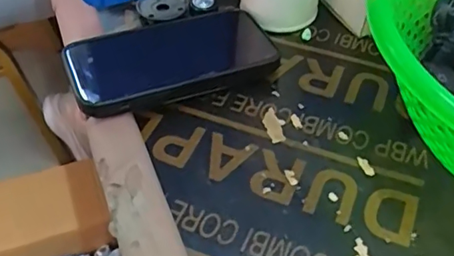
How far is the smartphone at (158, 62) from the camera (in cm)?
39.0
